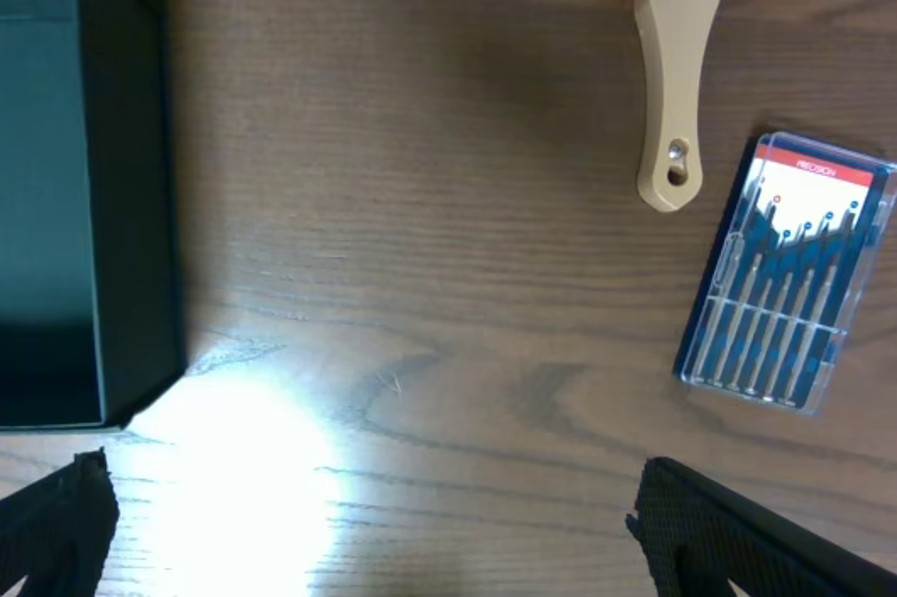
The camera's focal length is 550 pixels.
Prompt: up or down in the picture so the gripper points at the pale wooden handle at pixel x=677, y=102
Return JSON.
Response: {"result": "up"}

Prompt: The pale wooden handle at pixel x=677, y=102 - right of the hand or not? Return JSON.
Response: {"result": true}

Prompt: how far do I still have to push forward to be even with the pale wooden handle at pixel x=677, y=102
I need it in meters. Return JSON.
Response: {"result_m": 0.203}

